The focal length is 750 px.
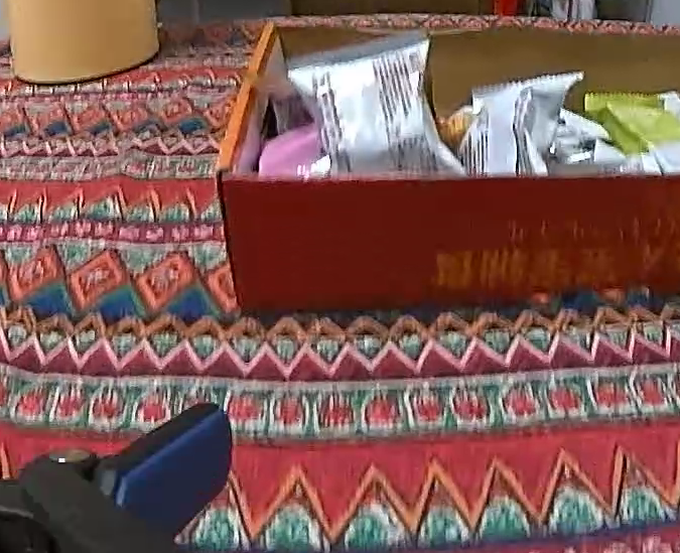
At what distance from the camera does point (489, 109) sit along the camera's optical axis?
1.126 feet

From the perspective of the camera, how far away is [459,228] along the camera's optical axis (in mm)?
308

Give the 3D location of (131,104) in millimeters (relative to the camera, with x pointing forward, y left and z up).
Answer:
(558, 164, 129)

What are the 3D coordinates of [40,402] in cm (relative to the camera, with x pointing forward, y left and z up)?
(29.0, 12.4, -5.2)

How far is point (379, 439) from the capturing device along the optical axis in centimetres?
27.3

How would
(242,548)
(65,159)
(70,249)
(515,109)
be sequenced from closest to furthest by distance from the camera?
(242,548) → (515,109) → (70,249) → (65,159)

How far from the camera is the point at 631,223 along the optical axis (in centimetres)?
30.6

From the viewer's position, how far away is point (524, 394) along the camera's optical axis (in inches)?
11.38

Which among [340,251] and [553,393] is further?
[340,251]

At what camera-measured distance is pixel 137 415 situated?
286mm

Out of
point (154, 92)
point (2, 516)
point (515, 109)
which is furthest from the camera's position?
point (154, 92)

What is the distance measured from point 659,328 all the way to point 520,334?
65 millimetres

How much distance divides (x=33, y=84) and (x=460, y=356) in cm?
48.6

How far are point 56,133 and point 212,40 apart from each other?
0.731ft

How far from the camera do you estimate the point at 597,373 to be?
29.5cm

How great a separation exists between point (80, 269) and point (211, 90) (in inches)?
9.78

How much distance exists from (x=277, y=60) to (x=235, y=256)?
0.629ft

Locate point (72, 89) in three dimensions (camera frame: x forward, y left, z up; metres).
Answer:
(0.596, 0.231, 0.152)

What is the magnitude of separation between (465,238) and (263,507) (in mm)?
138

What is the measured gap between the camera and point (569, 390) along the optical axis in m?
0.289

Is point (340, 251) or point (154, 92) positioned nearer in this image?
point (340, 251)

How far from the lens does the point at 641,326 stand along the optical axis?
318 mm

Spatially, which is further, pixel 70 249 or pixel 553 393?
pixel 70 249
